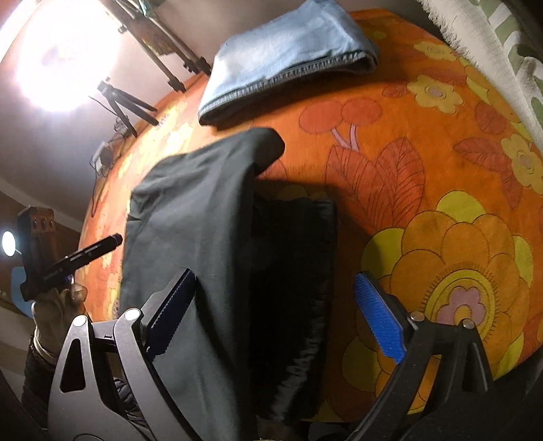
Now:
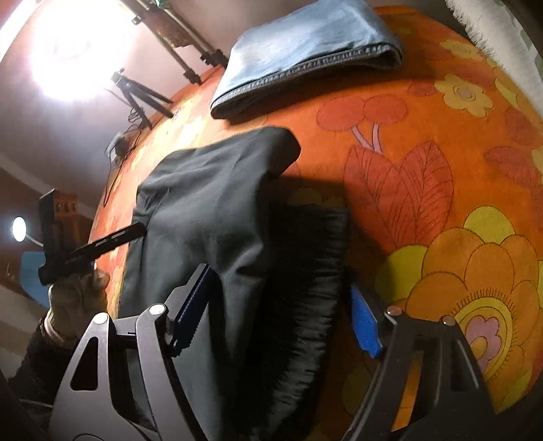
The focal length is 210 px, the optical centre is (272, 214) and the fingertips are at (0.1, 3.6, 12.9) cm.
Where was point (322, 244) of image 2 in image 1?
[313, 230]
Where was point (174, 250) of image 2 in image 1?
[171, 250]
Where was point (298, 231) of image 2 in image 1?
[290, 222]
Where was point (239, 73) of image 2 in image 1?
[225, 81]
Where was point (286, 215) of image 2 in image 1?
[277, 208]
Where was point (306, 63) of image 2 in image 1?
[288, 71]
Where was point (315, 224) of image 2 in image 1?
[305, 213]
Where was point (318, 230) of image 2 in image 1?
[309, 219]
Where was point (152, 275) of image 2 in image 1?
[151, 277]
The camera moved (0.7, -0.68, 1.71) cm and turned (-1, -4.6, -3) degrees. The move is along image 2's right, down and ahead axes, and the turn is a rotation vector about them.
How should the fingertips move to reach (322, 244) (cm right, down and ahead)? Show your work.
Match in image 1: (313, 230)
Lens distortion: small
Without the rotation = (313, 230) rotated by (1, 4.6, 3) degrees = (330, 229)
Disparity in y = 229 - 244 = -15 px
Pixels from centre = 229 - 214 = 15 px
Depth = (focal length · move down - pixels from centre · move ahead) / disparity = (210 · (-0.68) - 15 · 1.71) / (-15) = (-142.8 - 25.65) / (-15) = -168.45 / (-15) = 11.2 cm
Right of the camera = (x - centre x) · depth / focal length = (322 - 272) · 11.2 / 210 = 2.7 cm
Down from the camera = (y - centre y) · depth / focal length = (244 - 214) · 11.2 / 210 = 1.6 cm
Offset = (right, down, depth) - fingertips = (2.7, 1.6, 11.2) - (0.1, 3.6, 12.9) = (2.6, -2.0, -1.7) cm
Between the fingers? no
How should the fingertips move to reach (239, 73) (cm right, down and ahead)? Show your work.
Match in image 1: (225, 81)
Lens distortion: too large to triangulate
Depth by eye ≈ 23.8 cm
Right of the camera ≈ -4.5 cm
Down from the camera ≈ -19.3 cm
Offset = (right, down, depth) - fingertips = (-4.5, -19.3, 23.8) - (0.1, 3.6, 12.9) = (-4.6, -22.9, 10.9) cm
Between the fingers? no
